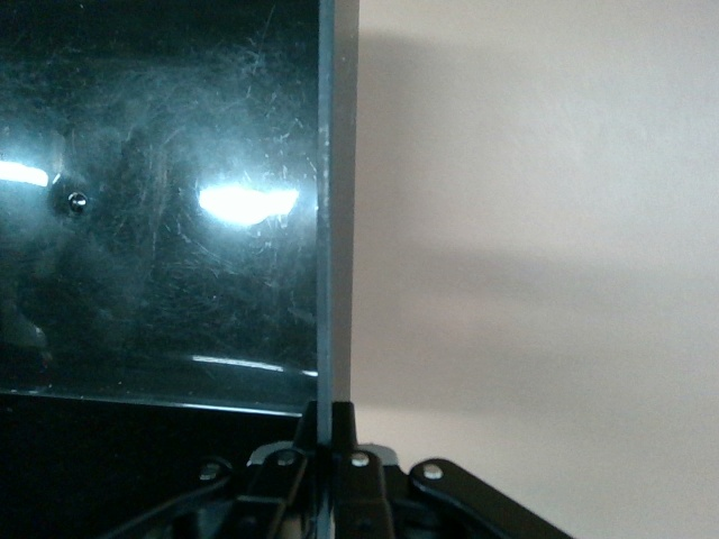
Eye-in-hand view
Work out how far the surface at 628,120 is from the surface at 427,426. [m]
about 0.27 m
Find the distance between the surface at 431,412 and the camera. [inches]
about 13 in
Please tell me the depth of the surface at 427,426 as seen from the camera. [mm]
about 344 mm
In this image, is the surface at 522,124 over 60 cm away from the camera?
no
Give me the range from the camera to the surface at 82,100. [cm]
about 21 cm
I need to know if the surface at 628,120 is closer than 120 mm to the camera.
no
